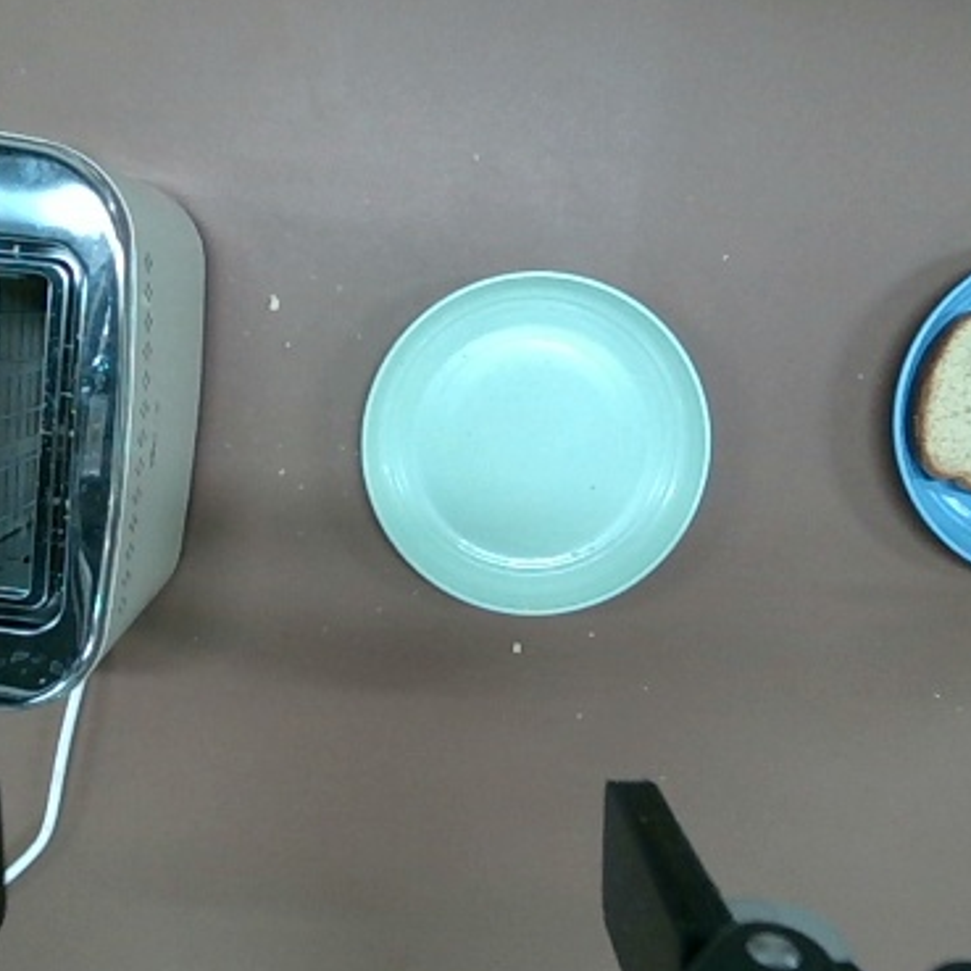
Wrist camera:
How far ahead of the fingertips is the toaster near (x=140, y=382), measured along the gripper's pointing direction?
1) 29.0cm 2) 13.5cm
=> 1) 29.0cm
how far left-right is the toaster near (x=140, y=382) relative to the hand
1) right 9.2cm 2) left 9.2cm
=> 2) left 9.2cm
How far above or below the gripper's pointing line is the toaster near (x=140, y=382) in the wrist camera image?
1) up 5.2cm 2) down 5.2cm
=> 1) up 5.2cm
